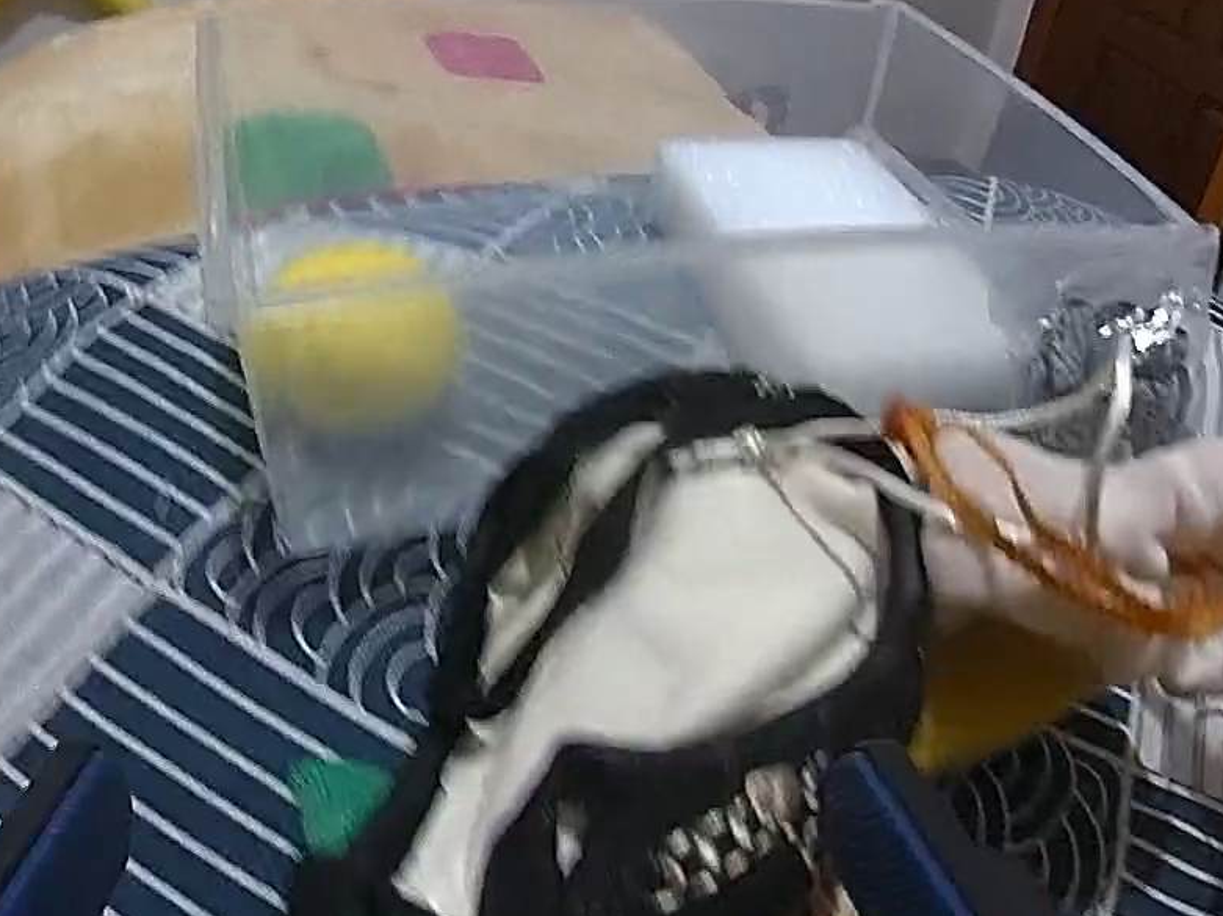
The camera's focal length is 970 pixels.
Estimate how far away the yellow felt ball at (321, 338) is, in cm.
18.1
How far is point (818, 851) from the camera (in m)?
0.12
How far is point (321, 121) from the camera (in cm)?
29.3
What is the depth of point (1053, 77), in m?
1.85
